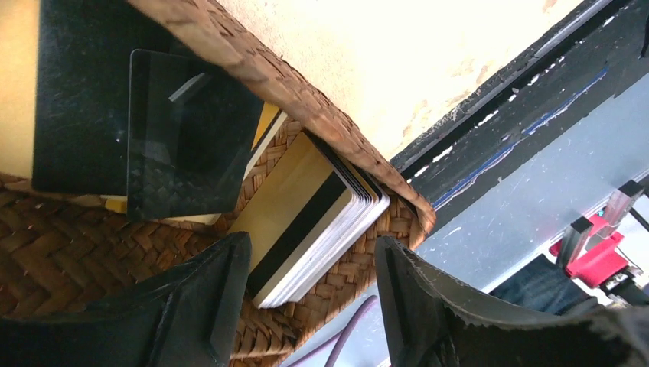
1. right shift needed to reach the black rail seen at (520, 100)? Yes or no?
Yes
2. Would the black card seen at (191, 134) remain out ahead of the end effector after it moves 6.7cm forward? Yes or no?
No
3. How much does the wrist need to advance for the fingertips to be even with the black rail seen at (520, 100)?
15.1cm
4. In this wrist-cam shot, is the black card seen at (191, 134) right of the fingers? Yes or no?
No
